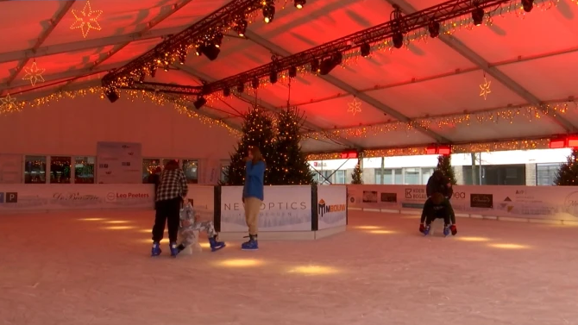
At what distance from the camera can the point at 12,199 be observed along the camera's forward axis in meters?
16.2

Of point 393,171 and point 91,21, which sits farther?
point 393,171

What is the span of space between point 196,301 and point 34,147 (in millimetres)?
17854

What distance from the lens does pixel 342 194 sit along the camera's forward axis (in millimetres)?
10904

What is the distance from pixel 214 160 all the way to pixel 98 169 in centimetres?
521

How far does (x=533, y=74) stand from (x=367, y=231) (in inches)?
254

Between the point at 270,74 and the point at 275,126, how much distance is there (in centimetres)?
579

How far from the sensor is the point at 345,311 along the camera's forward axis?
420 cm

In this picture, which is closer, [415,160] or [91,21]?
[91,21]

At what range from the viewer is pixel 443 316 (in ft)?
13.3

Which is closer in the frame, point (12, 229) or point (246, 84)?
point (12, 229)

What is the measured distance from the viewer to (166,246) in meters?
8.34

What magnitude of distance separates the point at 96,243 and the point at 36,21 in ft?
13.3

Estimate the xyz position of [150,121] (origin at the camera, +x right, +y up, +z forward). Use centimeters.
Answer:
(-588, 176, 2249)

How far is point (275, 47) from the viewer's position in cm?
1551

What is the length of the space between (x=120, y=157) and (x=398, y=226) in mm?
13495

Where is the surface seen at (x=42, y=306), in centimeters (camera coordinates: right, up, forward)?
(-198, -116, 425)

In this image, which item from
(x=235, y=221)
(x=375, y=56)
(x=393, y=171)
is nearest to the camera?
(x=235, y=221)

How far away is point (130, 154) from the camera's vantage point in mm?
22071

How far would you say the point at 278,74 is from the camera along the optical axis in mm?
16450

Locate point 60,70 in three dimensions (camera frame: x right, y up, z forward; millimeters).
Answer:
(-6823, 2759, 15740)

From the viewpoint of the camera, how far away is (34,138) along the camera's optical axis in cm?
1990

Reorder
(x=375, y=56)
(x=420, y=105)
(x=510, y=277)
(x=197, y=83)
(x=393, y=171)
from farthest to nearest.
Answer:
(x=393, y=171)
(x=197, y=83)
(x=420, y=105)
(x=375, y=56)
(x=510, y=277)
